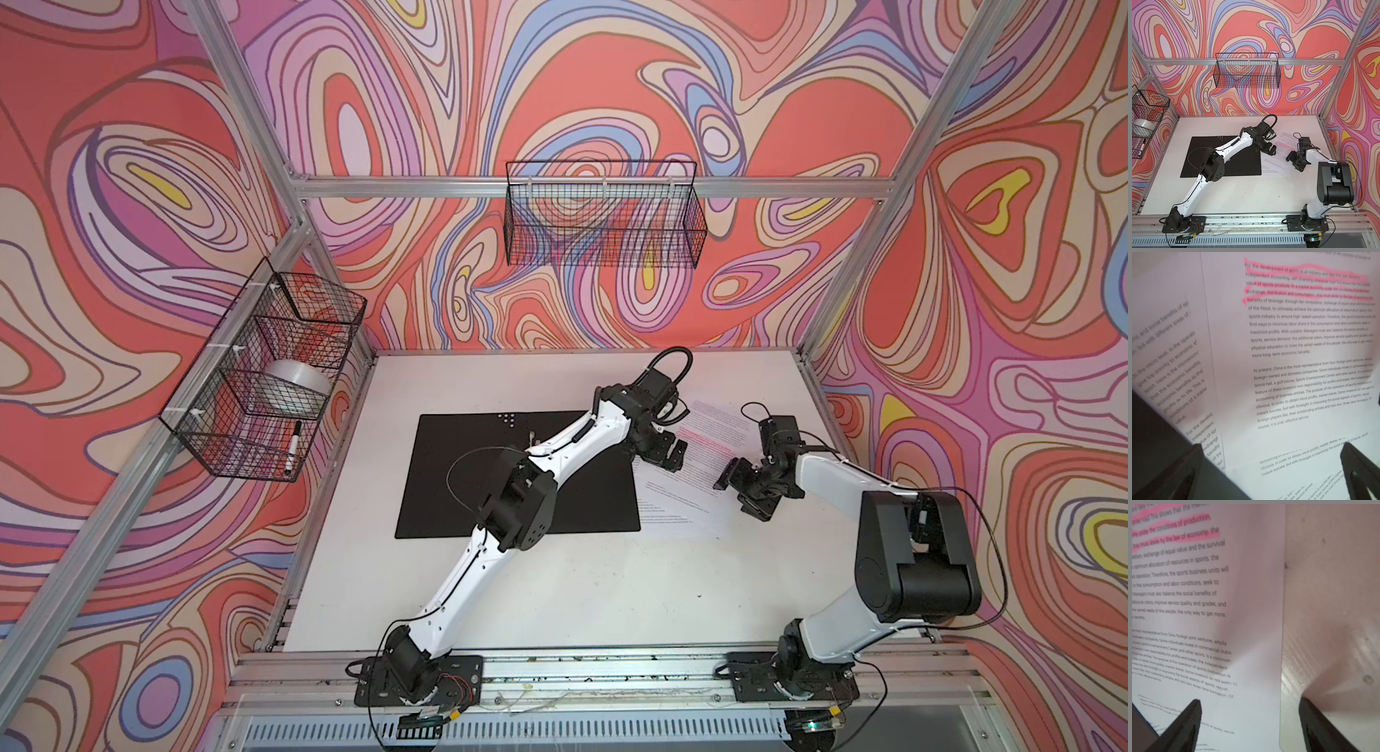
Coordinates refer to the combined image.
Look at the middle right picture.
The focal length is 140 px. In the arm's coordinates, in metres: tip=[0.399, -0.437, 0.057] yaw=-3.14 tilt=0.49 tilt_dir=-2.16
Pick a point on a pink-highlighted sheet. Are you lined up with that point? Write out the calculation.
Pink-highlighted sheet: pixel (1306, 284)
Spot straight below the gripper: (1255, 428)
Gap right in the image ≈ 0.049 m
Gap up in the image ≈ 0.129 m
Image right, in the arm's axes = (cos(yaw), sin(yaw)) = (cos(-3.14), sin(-3.14)) = (-1.000, -0.002)
Image up, in the arm's axes = (-sin(yaw), cos(yaw)) = (0.002, -1.000)
Move = gap right · image right + gap up · image up = 0.049 · (-1.000, -0.002) + 0.129 · (0.002, -1.000) = (-0.049, -0.129) m
New position = tip + move = (0.399, -0.437) + (-0.049, -0.129) = (0.350, -0.566) m
Length of the move = √((-0.049)² + (-0.129)²) = 0.138 m
Lined up (within 0.02 m)? 0.138 ≥ 0.02, so no
